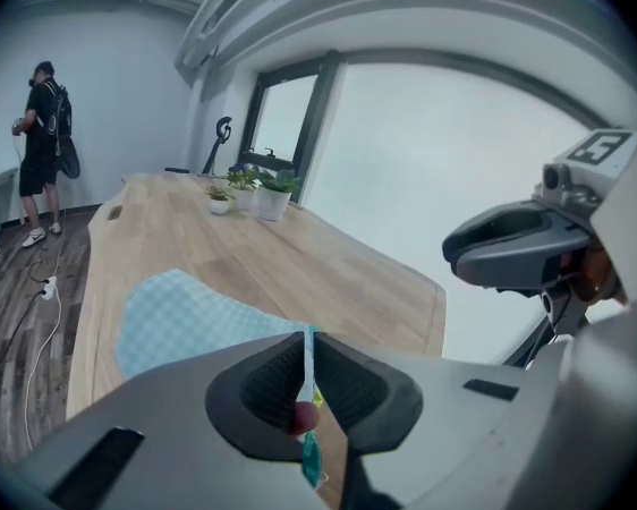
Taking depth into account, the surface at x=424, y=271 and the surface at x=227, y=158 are 195.1 centimeters apart.
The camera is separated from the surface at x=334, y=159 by 104.1 centimeters.
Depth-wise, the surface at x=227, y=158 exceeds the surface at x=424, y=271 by 62.2 centimeters.
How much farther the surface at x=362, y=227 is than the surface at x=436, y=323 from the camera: 71.8 centimeters.
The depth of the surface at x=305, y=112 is 97.8 centimeters.
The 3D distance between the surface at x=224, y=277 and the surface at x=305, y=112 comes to 126.1 centimeters.
